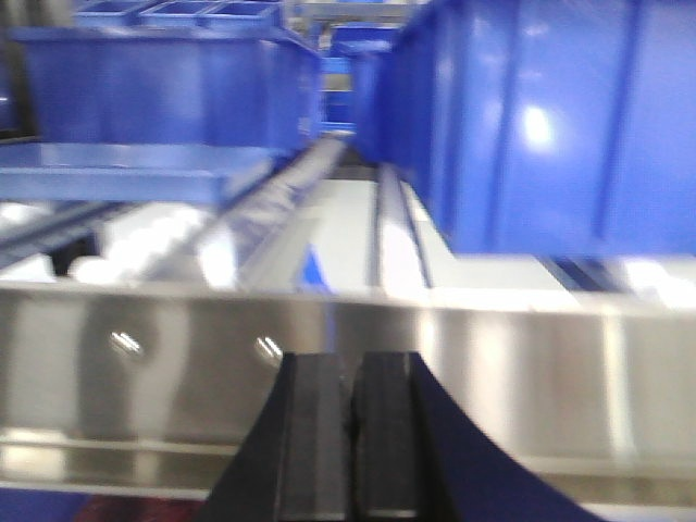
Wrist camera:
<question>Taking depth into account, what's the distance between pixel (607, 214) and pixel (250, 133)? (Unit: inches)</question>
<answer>18.5</answer>
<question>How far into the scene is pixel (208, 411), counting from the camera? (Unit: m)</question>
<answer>0.228</answer>
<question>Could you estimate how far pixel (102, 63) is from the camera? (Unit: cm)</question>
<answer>67.3</answer>
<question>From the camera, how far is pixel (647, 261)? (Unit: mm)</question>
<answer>336</answer>
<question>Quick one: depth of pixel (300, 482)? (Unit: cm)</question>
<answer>7.6</answer>
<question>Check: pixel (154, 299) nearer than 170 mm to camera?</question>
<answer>No.</answer>
